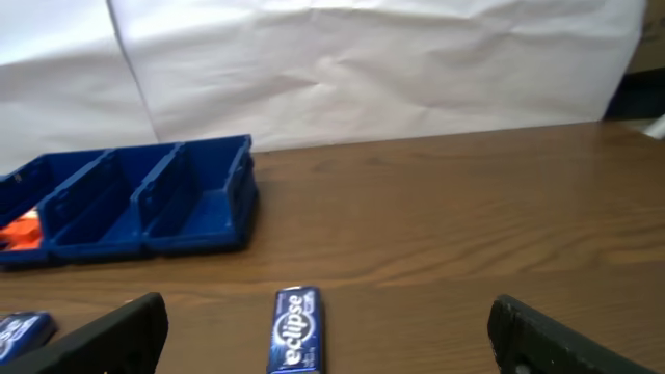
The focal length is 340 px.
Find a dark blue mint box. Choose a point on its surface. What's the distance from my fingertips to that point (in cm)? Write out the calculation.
Where the fingertips would meet: at (331, 294), depth ≈ 9.9 cm
Dark blue mint box: at (296, 339), depth ≈ 25.5 cm
Ahead = object depth - fingertip depth = 25.5 - 9.9 = 15.6 cm
Right of the fingertips ≈ -2.6 cm
Down from the fingertips ≈ 8.1 cm
Straight-line distance = √(ahead² + right² + down²) = √(15.6² + (-2.6)² + 8.1²) = 17.8 cm
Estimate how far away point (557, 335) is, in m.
0.07
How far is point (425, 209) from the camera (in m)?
0.43
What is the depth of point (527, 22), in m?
0.54
